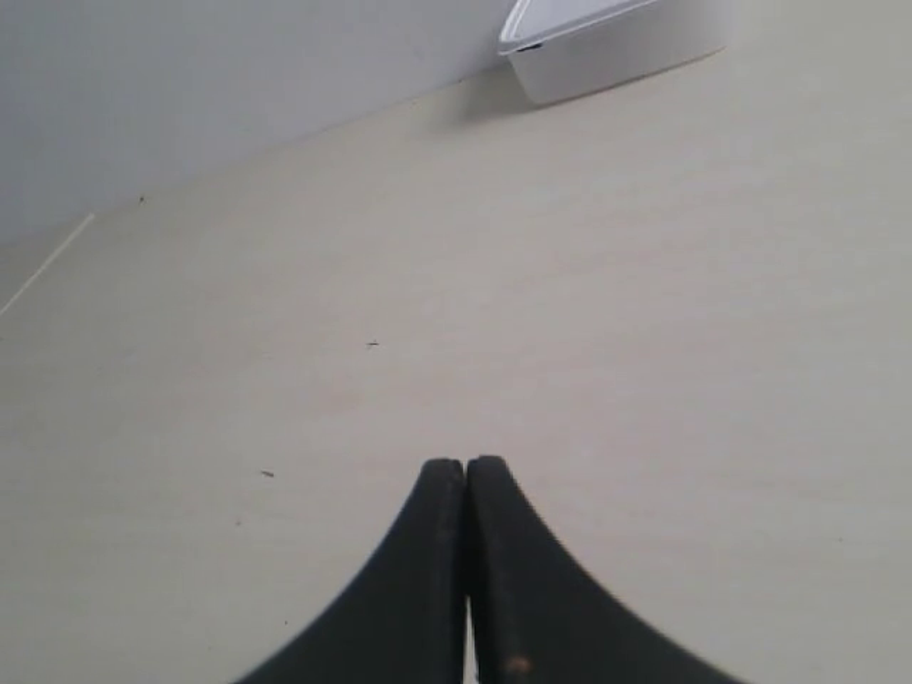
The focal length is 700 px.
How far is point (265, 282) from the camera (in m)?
0.618
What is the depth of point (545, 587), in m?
0.077
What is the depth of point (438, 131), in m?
0.674
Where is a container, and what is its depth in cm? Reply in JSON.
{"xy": [572, 49], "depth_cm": 55.4}
